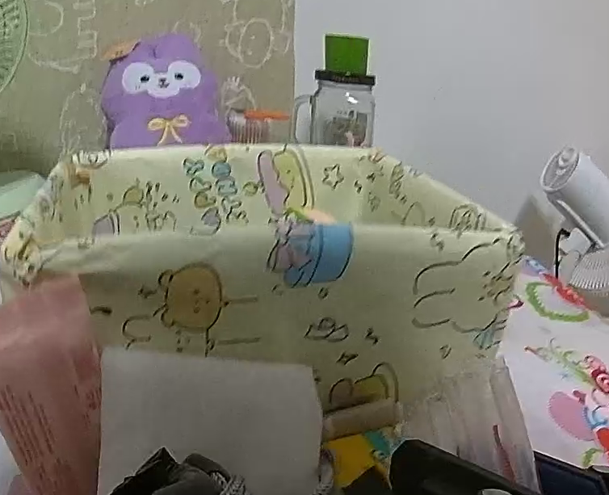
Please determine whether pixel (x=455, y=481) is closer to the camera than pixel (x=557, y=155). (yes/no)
yes

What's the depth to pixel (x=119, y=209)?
Roughly 11.0 inches.

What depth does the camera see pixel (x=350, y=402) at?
It's roughly 7.6 inches from the lens.

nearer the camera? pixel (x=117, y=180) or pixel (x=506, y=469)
Pixel (x=506, y=469) sits closer.

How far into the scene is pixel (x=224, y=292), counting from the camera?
Pixel (x=224, y=292) sits about 6.1 inches away.

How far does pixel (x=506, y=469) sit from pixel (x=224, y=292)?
Somewhere around 3.9 inches.

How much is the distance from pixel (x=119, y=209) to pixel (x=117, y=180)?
Roughly 0.7 inches in a straight line.

